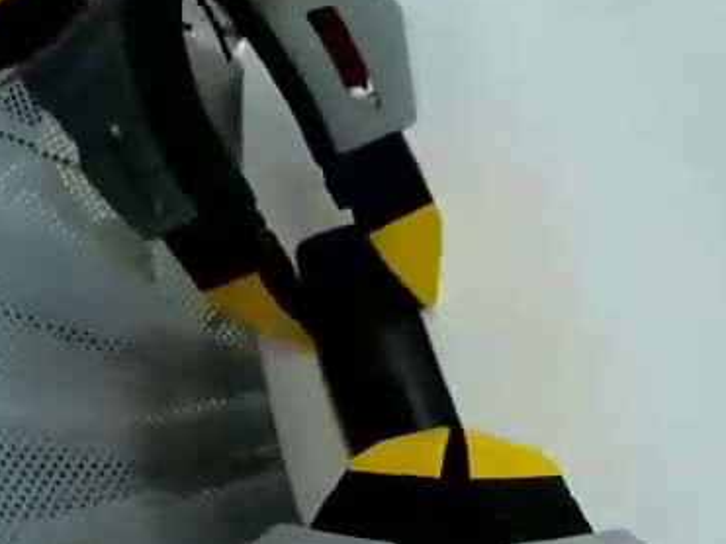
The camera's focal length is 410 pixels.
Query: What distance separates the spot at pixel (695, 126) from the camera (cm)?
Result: 13.1
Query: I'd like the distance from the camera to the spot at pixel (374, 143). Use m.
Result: 0.097
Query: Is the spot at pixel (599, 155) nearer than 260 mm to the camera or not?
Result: yes
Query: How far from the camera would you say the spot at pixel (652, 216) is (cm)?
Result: 13.1
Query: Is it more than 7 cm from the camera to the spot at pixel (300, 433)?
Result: yes
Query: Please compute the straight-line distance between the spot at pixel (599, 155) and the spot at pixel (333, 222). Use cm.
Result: 11.4
